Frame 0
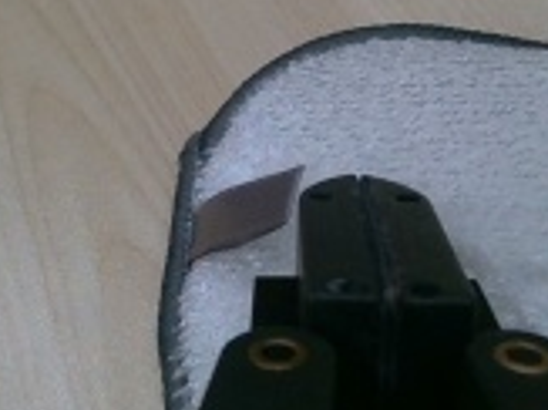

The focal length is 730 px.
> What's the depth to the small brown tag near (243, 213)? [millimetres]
~141 millimetres
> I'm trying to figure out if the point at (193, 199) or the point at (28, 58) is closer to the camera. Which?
The point at (193, 199)
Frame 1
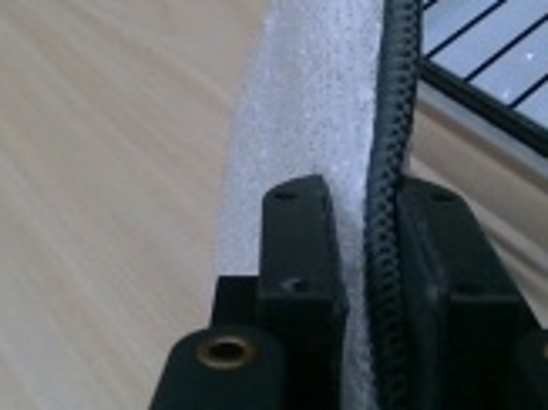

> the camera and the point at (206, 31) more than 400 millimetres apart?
No
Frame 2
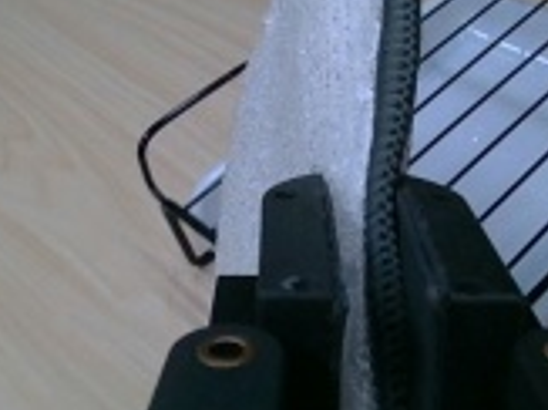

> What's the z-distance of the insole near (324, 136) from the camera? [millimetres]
~119 millimetres
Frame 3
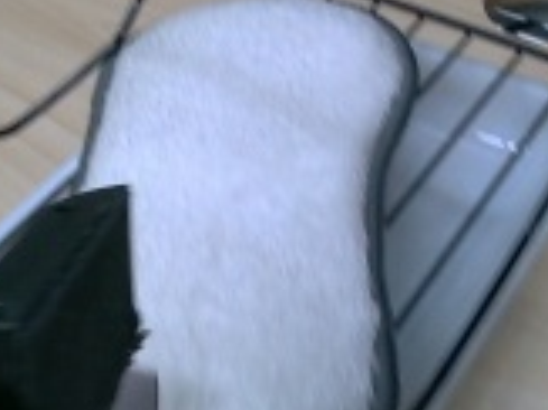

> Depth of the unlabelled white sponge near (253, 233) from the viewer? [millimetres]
~170 millimetres
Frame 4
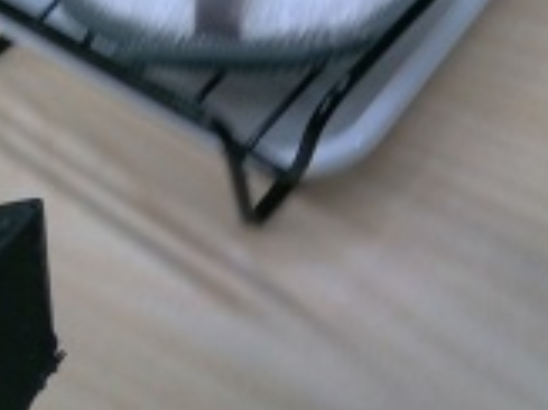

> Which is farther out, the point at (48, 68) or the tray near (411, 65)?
The point at (48, 68)
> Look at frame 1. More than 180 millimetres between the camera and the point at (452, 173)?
Yes
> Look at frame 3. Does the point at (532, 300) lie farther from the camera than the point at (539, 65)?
No
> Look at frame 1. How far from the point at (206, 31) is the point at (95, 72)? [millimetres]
~51 millimetres
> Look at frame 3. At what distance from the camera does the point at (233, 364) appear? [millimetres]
~154 millimetres
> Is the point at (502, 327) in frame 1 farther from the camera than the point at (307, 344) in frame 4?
No
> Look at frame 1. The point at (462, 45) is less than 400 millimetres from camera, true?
Yes
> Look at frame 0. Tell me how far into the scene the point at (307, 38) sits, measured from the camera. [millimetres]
~156 millimetres
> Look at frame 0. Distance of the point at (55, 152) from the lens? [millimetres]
~154 millimetres
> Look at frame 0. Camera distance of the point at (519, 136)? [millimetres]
~139 millimetres
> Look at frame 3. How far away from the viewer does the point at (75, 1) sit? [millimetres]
~326 millimetres
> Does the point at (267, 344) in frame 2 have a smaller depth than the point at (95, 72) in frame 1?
Yes
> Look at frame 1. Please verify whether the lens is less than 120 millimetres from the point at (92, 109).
No
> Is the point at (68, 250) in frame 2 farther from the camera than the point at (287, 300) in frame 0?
Yes
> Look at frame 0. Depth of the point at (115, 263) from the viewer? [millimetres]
~141 millimetres
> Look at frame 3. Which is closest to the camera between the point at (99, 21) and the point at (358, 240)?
The point at (358, 240)
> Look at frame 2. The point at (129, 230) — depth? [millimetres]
~315 millimetres
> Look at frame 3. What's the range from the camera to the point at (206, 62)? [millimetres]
~203 millimetres
